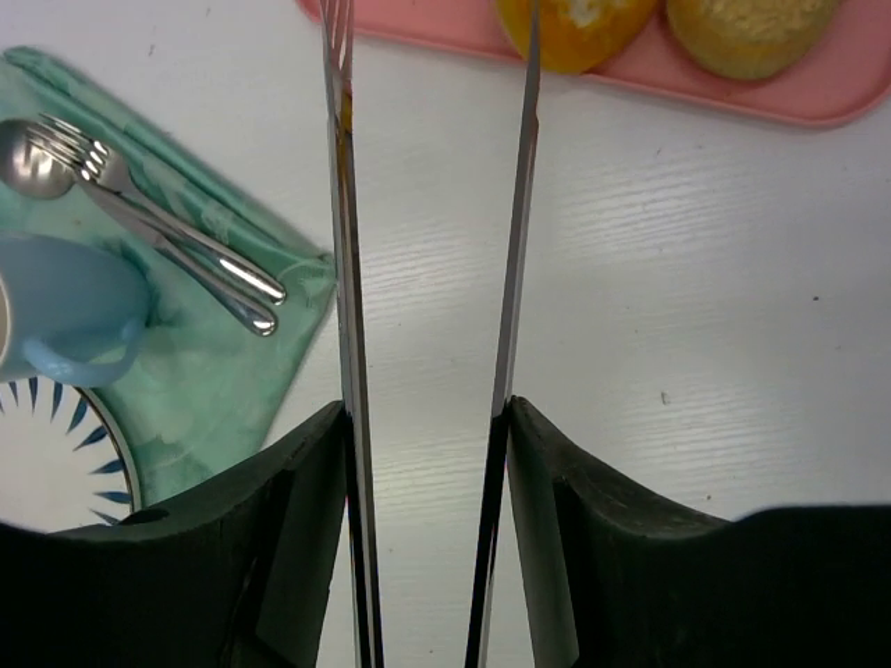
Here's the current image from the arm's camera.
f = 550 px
**In the picture, is moving to the plate seen at 66,462 from the centre a move away from or towards the left edge?**
Towards.

**Is the pink tray seen at 842,77 closer to the image's right edge than to its left edge?**
Yes.

**Stitching this image onto the right end of a panorama, would the pink tray seen at 842,77 sit nearer the stitch line than the far edge?**
No.

